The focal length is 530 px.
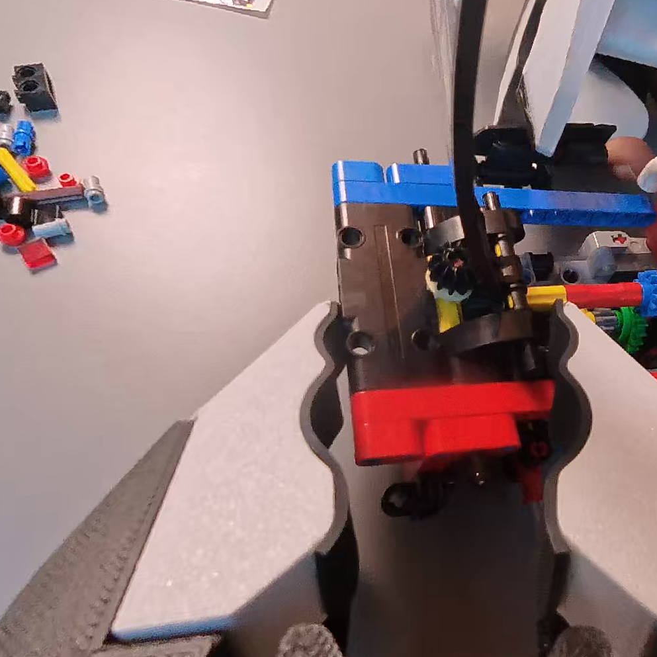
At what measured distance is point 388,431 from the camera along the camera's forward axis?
4.67 inches

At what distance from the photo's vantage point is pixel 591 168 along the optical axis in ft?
0.561

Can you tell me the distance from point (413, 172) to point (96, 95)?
0.152 meters

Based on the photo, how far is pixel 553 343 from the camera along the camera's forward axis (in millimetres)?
119

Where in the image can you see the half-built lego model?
(569, 285)

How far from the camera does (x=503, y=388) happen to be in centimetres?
12.4

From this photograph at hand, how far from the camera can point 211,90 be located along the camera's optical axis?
24.9 centimetres

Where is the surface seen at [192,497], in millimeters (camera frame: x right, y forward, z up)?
(-18, 83, -25)

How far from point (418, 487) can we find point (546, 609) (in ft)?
0.172

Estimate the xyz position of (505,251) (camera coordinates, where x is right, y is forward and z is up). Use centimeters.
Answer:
(4.7, 13.4, 2.0)

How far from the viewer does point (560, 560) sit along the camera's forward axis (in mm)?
64

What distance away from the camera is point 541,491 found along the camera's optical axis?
0.439 ft

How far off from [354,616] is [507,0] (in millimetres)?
308

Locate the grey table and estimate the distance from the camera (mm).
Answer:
(198, 51), 261 mm

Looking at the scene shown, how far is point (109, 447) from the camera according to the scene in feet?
0.563
